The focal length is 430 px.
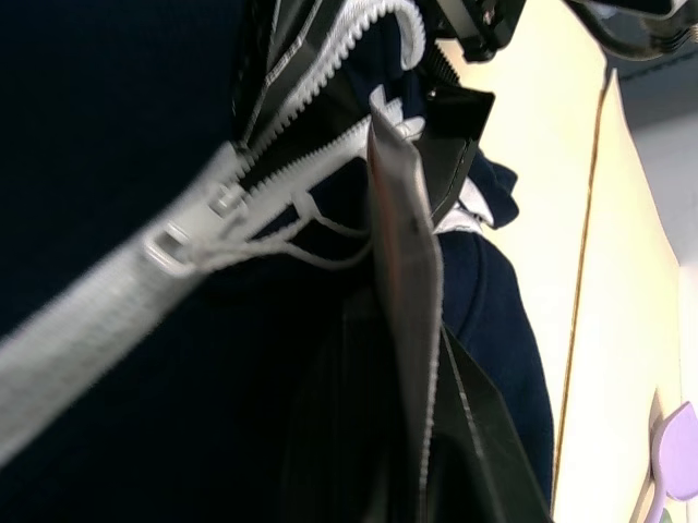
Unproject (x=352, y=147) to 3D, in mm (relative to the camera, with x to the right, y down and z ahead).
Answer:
(3, -31, 118)

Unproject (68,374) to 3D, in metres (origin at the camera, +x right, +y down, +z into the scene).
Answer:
(-0.055, 0.022, 0.084)

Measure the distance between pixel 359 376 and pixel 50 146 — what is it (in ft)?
0.30

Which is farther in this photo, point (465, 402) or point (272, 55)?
point (272, 55)

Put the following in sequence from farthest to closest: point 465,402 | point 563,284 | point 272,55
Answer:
point 563,284, point 272,55, point 465,402

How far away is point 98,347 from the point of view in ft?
0.29

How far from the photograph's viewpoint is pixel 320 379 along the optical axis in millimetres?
63

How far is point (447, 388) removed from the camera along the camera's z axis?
0.203 ft

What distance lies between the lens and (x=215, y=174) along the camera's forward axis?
0.339ft

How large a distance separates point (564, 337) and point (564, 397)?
0.136ft

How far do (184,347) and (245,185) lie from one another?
4.0cm

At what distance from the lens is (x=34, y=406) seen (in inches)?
3.22

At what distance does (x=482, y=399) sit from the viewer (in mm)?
63

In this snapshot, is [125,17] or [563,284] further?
[563,284]

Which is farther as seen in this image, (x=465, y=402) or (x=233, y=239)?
(x=233, y=239)

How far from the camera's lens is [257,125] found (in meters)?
0.09

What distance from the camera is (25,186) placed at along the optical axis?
0.314 feet

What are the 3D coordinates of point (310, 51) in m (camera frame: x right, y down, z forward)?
(-0.007, -0.044, 0.091)

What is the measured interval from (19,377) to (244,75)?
7.6cm

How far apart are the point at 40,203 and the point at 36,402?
0.04 meters

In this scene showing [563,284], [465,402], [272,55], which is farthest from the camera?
[563,284]

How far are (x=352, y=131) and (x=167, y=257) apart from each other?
59mm

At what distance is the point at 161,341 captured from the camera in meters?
0.09
